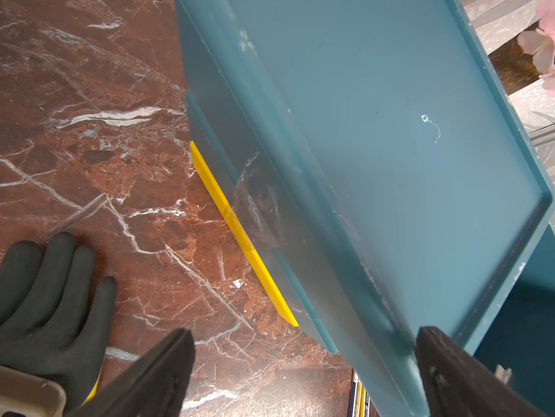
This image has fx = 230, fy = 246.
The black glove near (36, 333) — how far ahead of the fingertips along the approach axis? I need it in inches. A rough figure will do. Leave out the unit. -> 3
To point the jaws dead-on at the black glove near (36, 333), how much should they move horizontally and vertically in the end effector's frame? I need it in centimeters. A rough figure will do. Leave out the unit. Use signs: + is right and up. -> -22, -9
